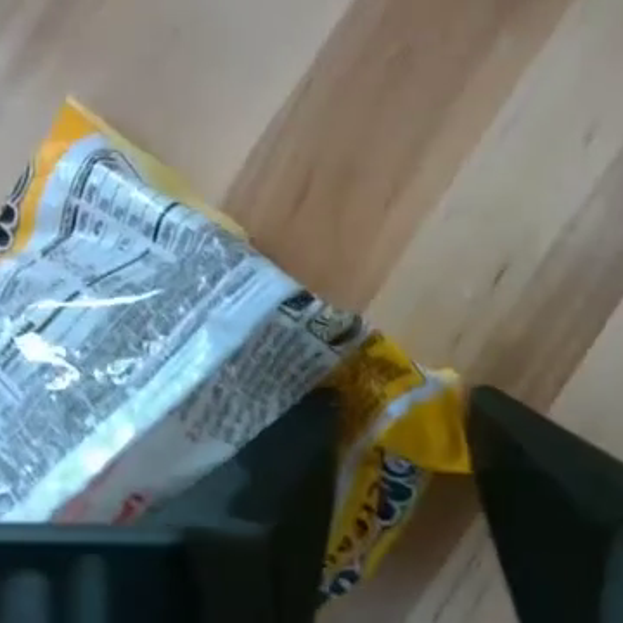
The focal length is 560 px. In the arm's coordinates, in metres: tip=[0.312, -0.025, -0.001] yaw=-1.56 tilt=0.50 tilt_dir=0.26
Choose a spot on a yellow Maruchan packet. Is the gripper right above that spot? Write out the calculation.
Yellow Maruchan packet: at (404, 443)
Spot straight below the gripper: (412, 413)
Offset right in the picture ~ -0.001 m
Offset up in the picture ~ -0.005 m
Picture right, in the arm's axes = (cos(yaw), sin(yaw)) = (cos(-1.56), sin(-1.56)) = (0.011, -1.000)
Picture up, in the arm's axes = (-sin(yaw), cos(yaw)) = (1.000, 0.011)
Move = offset right * picture right + offset up * picture up = -0.001 * (0.011, -1.000) + (-0.005) * (1.000, 0.011) = (-0.005, 0.001) m
Target = tip + move = (0.312, -0.025) + (-0.005, 0.001) = (0.307, -0.024) m
Length of the move = sqrt((-0.005)**2 + 0.001**2) = 0.005 m
Lined up (within 0.02 m)? 0.005 < 0.02, so yes
